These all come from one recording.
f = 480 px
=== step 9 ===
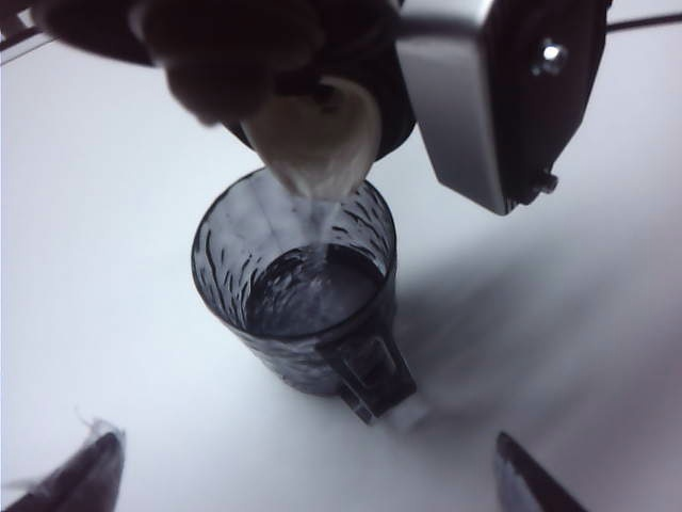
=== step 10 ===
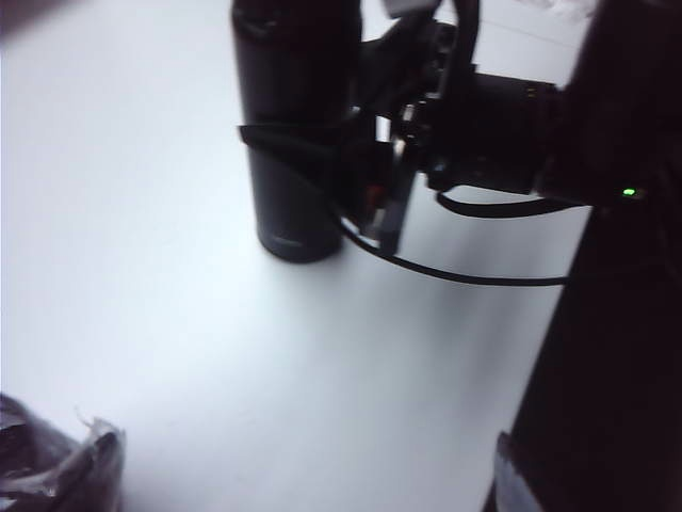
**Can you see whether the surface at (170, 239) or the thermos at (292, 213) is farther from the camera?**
The surface at (170, 239).

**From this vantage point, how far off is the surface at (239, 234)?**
37.1cm.

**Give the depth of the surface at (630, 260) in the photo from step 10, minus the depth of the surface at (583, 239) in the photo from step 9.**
8.6cm.

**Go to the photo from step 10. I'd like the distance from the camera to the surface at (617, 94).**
19.7cm.

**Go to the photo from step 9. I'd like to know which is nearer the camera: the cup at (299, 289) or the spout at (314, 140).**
The spout.

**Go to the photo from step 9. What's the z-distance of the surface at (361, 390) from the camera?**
17.0cm.

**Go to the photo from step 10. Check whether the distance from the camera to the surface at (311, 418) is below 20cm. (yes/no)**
No.

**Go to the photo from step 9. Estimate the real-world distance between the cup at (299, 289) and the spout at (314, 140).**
13.3cm.

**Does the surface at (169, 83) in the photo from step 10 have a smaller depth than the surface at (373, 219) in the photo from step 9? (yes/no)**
No.

